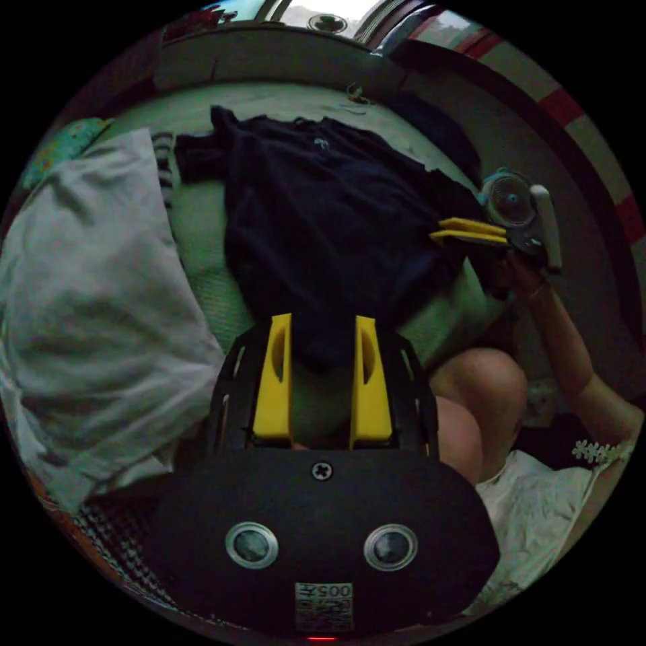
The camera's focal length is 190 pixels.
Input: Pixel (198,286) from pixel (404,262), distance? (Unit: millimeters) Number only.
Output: 409
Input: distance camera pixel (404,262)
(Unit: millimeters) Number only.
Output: 387
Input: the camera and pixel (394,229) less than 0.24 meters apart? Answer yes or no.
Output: no
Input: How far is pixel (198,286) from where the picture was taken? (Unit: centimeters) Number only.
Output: 25.8
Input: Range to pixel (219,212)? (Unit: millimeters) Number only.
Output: 283
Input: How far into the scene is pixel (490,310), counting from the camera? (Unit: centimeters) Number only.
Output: 54.7
